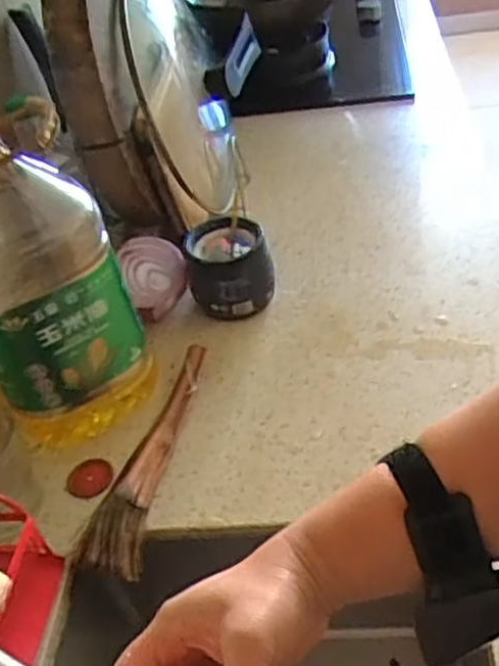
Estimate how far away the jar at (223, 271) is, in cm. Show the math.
Edges: (229, 216), (229, 320)
Physical size across the view ≈ 12.7 cm
Size in pixels = 320 − 216 = 104 px
Focal length ≈ 700 px
Depth = focal length × physical size ÷ size in pixels = 700 × 12.7 ÷ 104 = 85.5 cm
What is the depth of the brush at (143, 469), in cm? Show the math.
Edges: (196, 343), (119, 574)
Physical size across the view ≈ 24.4 cm
Size in pixels = √((196 − 119)² + (574 − 343)²) = 243 px
Depth = focal length × physical size ÷ size in pixels = 700 × 24.4 ÷ 243 = 70.3 cm
